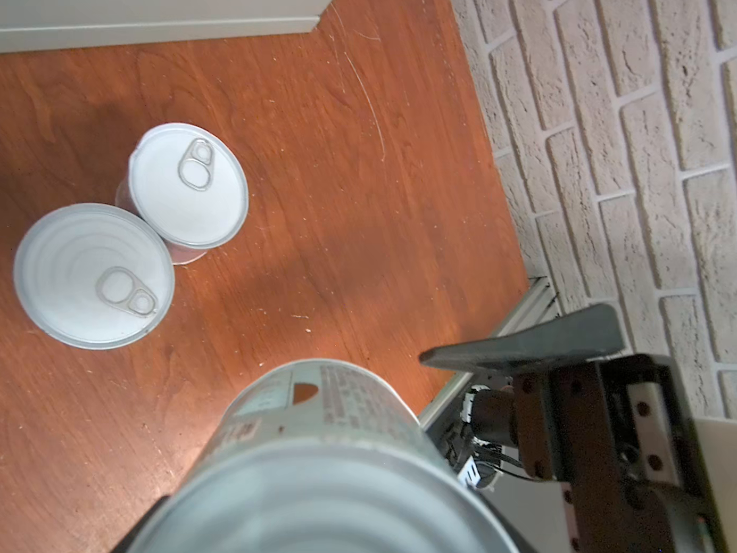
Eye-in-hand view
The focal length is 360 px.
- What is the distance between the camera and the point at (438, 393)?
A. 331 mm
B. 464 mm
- B
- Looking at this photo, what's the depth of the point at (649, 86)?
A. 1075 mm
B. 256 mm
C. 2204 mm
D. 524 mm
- D
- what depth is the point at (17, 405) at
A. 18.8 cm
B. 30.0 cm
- A
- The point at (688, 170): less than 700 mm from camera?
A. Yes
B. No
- A
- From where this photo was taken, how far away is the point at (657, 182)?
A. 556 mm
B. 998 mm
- A
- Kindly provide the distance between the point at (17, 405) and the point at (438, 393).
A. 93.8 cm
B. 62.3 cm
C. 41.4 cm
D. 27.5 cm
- C
